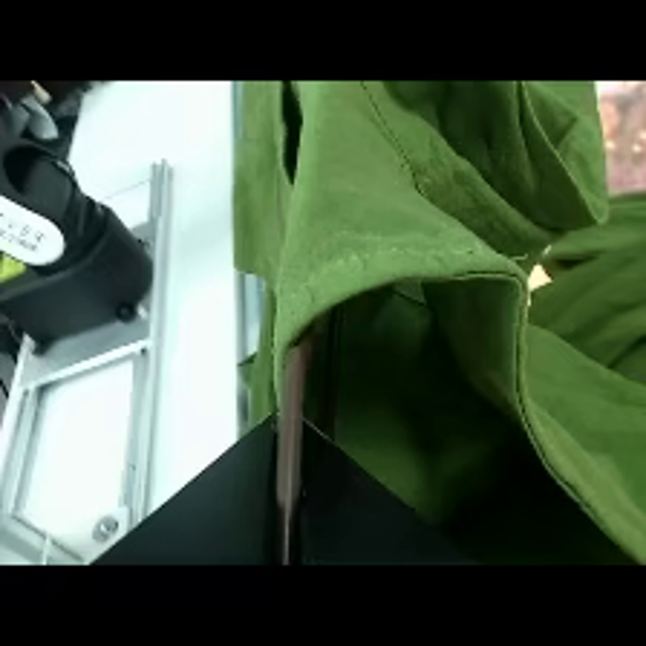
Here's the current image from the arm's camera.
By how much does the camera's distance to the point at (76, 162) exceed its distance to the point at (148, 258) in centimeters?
26.1
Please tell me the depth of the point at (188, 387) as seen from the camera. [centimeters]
58.5
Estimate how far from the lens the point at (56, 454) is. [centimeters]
60.7
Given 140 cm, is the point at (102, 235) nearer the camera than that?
Yes
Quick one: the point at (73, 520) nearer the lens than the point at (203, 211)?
Yes
